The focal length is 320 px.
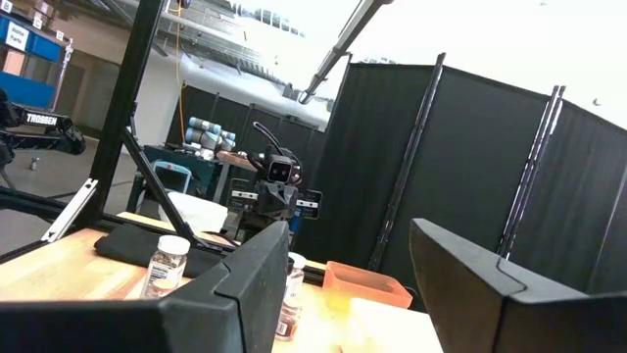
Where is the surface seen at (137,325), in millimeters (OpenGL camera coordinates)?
(-20, -17, -36)

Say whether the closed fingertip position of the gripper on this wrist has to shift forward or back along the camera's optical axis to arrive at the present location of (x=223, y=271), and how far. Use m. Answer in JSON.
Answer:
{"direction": "back", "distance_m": 0.040}

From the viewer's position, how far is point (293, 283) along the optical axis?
0.566 metres

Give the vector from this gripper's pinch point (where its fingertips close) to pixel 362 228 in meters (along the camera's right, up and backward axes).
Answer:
(0.212, -0.224, -1.409)

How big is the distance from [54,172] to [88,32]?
178.2 cm

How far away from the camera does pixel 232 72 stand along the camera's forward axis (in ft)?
13.950

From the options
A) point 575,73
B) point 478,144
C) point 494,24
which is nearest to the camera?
point 478,144

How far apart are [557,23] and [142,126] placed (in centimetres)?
442.0

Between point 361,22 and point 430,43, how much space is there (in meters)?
1.203

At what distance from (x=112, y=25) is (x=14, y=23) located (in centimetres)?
109.8

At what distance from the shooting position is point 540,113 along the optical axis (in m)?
1.426

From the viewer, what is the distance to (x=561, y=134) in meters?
1.465

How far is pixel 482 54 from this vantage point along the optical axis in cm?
293.9

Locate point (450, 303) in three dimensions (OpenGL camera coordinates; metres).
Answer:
(0.032, -0.030, -0.075)

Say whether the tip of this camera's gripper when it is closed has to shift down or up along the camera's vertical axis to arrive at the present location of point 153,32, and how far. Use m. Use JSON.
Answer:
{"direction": "up", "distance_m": 0.336}

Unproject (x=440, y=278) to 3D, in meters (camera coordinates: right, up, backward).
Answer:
(0.031, -0.025, -0.079)

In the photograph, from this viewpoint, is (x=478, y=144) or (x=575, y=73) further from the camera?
(x=575, y=73)

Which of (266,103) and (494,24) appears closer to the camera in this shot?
(494,24)

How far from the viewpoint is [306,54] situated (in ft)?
13.221

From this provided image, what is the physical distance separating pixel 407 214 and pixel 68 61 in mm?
4543

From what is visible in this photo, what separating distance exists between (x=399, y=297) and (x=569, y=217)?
1.331 m

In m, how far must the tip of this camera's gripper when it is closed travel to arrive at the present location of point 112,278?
0.557

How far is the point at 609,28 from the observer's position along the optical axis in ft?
7.860

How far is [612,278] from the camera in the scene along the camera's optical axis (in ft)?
5.316

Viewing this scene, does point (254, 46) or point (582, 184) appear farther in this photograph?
point (254, 46)

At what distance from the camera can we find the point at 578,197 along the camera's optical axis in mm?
1518

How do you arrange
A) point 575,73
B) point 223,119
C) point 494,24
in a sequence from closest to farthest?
point 575,73 < point 494,24 < point 223,119
